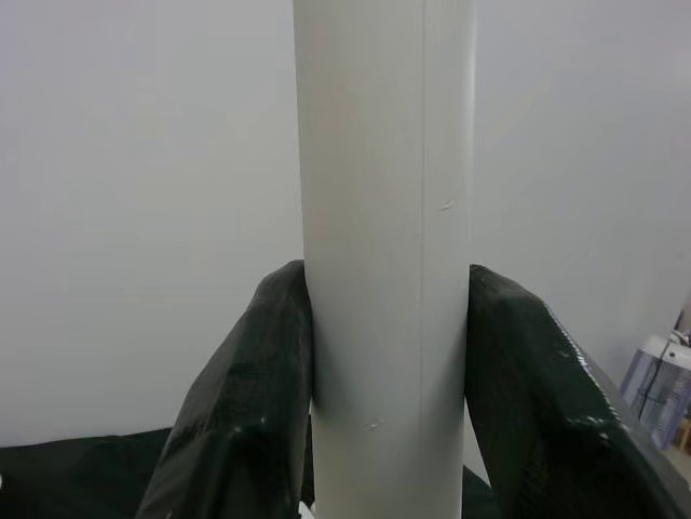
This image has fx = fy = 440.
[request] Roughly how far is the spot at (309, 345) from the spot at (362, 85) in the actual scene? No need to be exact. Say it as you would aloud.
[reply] Five centimetres.
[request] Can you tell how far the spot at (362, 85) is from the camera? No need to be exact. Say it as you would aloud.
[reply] Seven centimetres.
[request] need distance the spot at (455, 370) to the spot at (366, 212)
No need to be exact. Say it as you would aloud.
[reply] Three centimetres.
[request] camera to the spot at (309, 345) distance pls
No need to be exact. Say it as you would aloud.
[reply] Eight centimetres.
